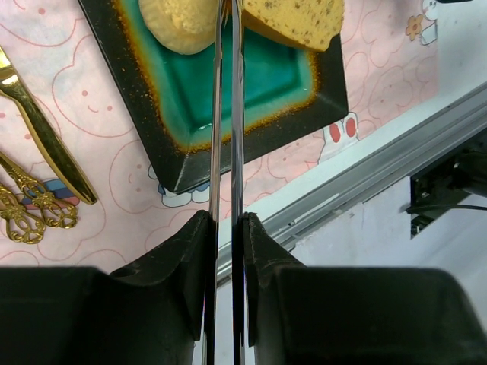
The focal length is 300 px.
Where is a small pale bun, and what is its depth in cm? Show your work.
Position in the image: (179, 23)
Edges: (148, 27), (215, 27)
Size in the image = 215 - 148 = 67 px
Physical size ~ 4.6 cm
Distance from the camera = focal length * physical size / size in the image = 300 * 4.6 / 67 = 20.6 cm
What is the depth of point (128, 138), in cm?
25.0
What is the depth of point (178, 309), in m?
0.083
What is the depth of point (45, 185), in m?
0.232
